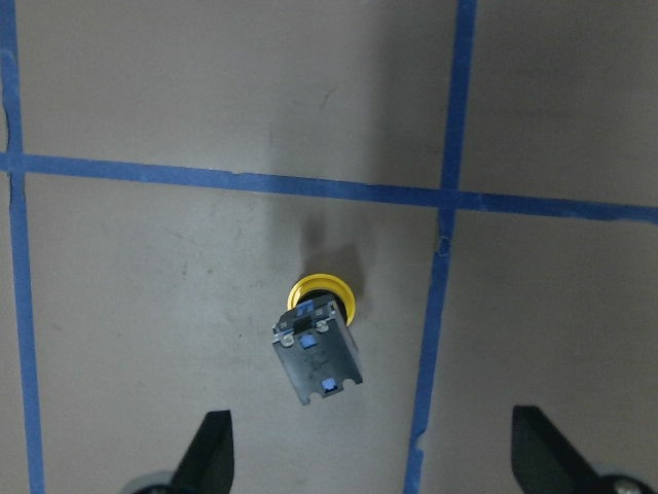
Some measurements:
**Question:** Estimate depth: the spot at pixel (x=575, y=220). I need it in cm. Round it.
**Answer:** Approx. 27 centimetres

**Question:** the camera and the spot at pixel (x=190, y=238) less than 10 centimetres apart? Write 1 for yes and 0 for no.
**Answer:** 0

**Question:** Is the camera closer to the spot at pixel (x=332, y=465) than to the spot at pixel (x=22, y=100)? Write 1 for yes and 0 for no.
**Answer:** 0

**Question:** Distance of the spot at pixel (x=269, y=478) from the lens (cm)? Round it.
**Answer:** Approx. 31 centimetres

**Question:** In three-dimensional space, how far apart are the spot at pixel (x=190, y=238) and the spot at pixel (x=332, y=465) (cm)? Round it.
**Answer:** Approx. 17 centimetres

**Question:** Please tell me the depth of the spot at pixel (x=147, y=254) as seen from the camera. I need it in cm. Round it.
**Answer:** Approx. 27 centimetres

